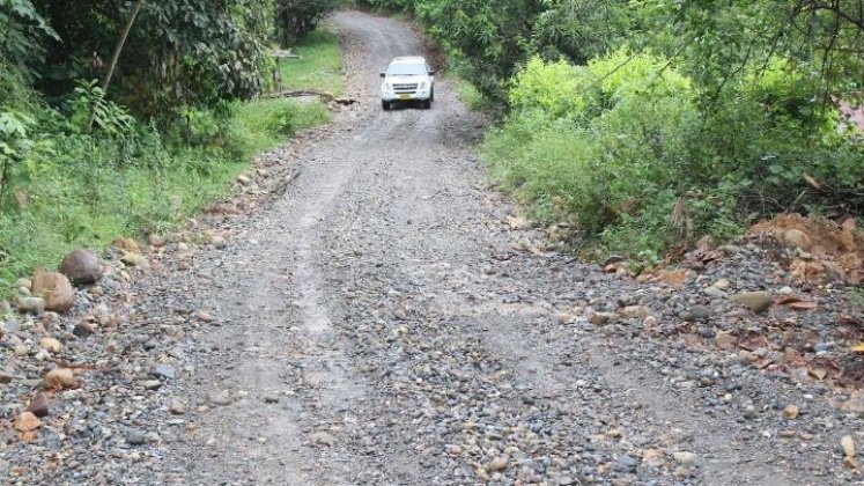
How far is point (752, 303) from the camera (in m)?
7.348
